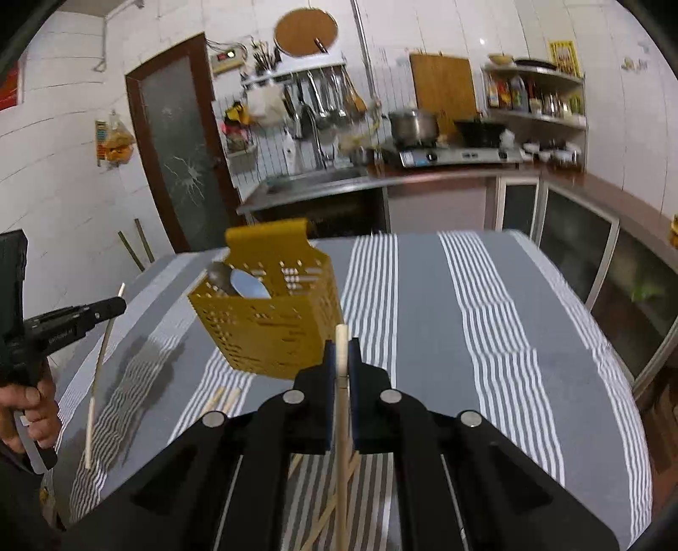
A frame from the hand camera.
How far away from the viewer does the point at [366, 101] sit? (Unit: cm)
Close to 125.4 centimeters.

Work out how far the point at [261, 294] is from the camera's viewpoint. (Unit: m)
About 0.252 meters.

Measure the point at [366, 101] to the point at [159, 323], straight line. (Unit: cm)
The distance is about 148.5 centimeters.

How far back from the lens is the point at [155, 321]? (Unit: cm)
Around 43.2 centimeters.

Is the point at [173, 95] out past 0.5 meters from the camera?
Yes.

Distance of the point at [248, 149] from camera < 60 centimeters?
No.

